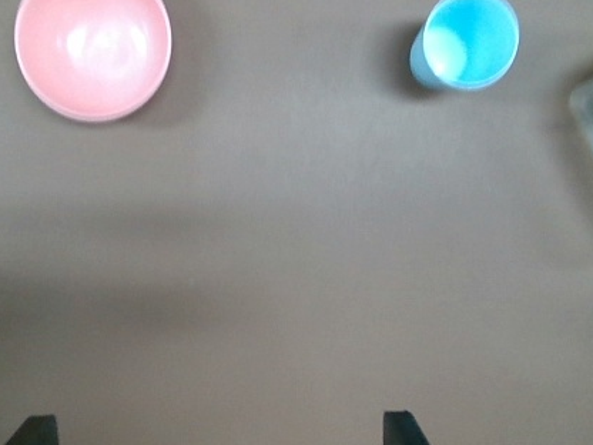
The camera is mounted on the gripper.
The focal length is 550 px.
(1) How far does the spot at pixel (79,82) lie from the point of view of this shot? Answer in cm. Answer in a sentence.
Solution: From the lens, the spot at pixel (79,82) is about 49.1 centimeters away.
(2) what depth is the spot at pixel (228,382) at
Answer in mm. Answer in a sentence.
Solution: The camera is separated from the spot at pixel (228,382) by 550 millimeters.
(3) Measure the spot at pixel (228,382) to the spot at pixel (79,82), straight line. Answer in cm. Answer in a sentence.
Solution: The distance of the spot at pixel (228,382) from the spot at pixel (79,82) is about 32.3 centimeters.
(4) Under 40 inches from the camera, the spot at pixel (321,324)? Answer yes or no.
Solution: yes
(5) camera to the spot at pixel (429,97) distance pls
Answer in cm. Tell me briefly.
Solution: The depth of the spot at pixel (429,97) is 53.1 centimeters.
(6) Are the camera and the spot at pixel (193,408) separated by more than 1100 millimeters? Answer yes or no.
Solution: no
